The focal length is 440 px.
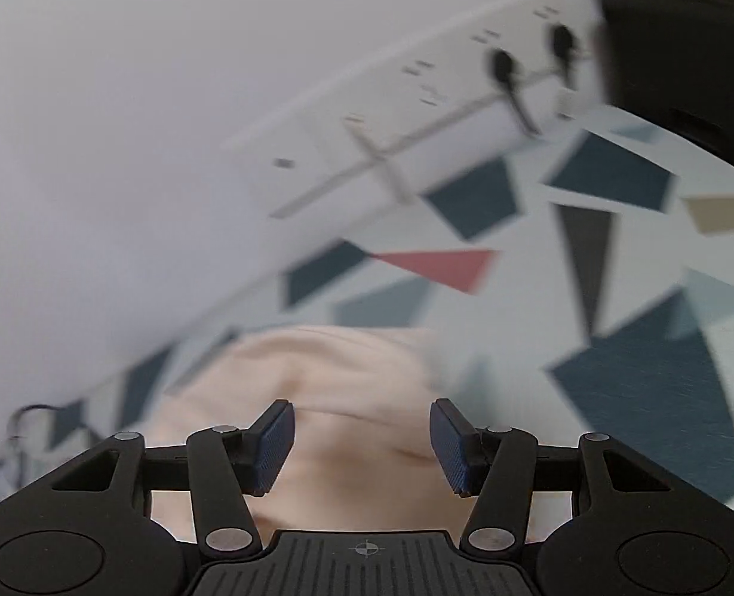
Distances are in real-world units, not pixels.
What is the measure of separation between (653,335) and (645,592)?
0.831 feet

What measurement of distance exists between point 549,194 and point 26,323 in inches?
25.38

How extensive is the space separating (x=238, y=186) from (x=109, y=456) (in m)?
0.409

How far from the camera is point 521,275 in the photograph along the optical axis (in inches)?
13.22

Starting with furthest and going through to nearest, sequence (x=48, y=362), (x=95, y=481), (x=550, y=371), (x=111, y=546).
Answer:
(x=48, y=362) → (x=550, y=371) → (x=95, y=481) → (x=111, y=546)

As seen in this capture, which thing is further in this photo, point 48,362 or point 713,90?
point 48,362

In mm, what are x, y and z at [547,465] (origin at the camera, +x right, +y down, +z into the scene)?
(37, 34, 82)

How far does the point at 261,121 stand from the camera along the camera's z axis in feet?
1.360

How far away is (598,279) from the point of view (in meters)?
0.296

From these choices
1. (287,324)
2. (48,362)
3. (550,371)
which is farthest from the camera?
(48,362)

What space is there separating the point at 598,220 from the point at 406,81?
0.233m

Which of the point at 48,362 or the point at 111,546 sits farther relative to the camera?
the point at 48,362

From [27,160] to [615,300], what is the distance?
0.575 meters

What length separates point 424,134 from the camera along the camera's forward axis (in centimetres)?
45.4

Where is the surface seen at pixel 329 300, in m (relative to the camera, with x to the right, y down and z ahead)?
(-0.036, 0.003, 0.429)

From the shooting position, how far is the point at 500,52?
0.406m

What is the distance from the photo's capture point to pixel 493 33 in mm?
400

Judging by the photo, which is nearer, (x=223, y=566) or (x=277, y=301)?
(x=223, y=566)

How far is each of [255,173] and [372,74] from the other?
6.19 inches

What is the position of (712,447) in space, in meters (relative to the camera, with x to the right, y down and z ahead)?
(0.188, 0.081, 0.179)

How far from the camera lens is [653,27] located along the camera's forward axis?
0.997 ft

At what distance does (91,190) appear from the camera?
0.409m

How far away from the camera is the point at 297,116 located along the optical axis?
418 mm
